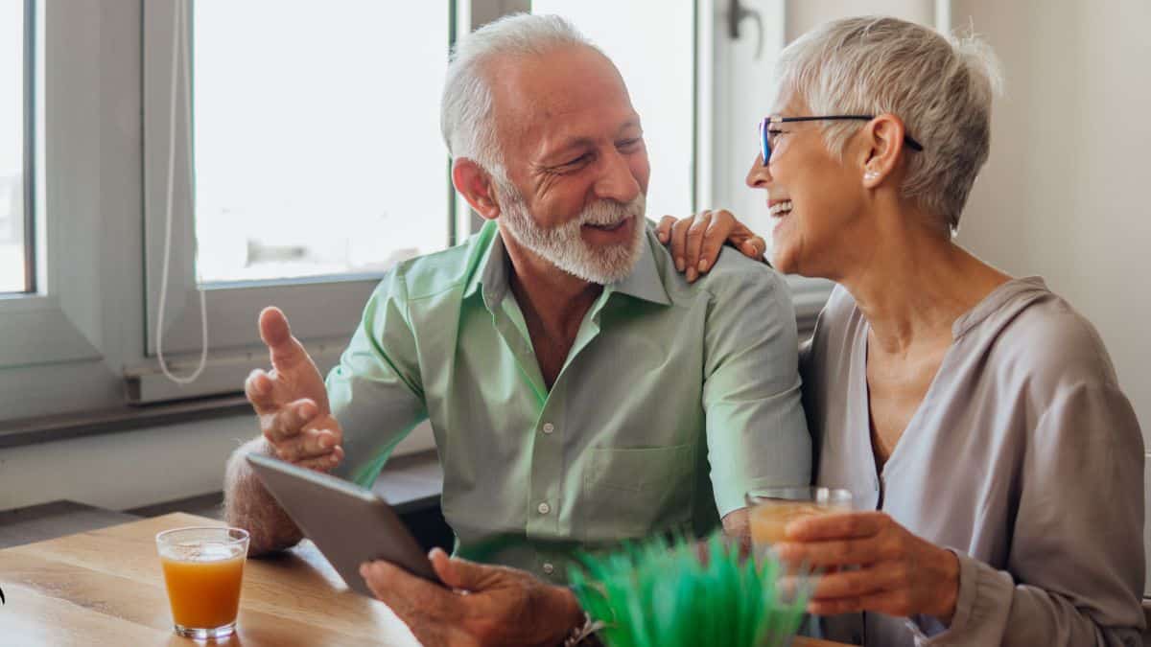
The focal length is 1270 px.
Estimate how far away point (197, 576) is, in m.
1.361
